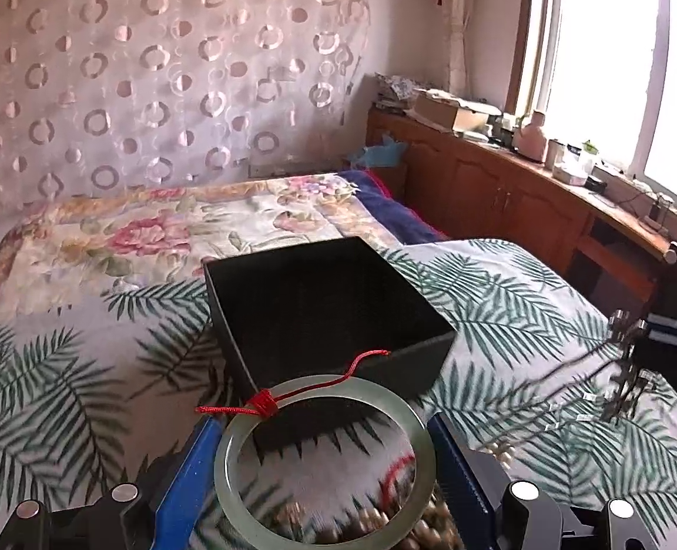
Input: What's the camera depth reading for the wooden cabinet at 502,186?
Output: Looks like 139.3 centimetres.
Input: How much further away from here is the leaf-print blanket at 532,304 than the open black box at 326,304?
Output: My estimate is 5.4 centimetres.
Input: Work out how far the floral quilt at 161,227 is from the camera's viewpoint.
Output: Around 101.4 centimetres.
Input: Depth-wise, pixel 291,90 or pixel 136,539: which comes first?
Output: Pixel 136,539 is nearer the lens.
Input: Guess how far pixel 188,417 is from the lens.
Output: It's about 19.8 centimetres away.
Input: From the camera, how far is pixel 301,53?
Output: About 174.8 centimetres.
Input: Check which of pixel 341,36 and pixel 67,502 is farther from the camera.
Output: It would be pixel 341,36.
